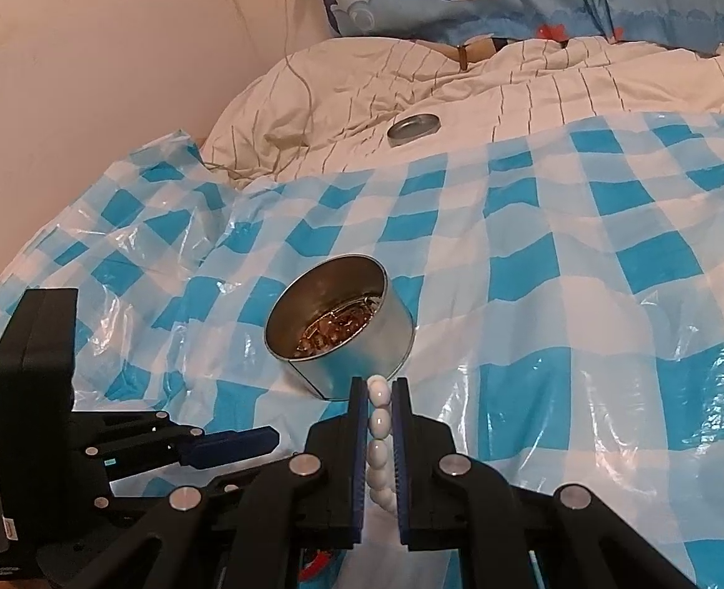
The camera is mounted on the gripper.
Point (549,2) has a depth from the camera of 638 mm.
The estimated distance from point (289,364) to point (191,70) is 1032 mm.
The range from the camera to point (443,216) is 370 mm.
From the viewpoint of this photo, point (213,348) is 330 mm away.
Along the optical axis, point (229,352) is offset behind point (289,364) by 77 mm.
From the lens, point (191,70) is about 881 mm away.
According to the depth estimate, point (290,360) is 236 mm from the camera.
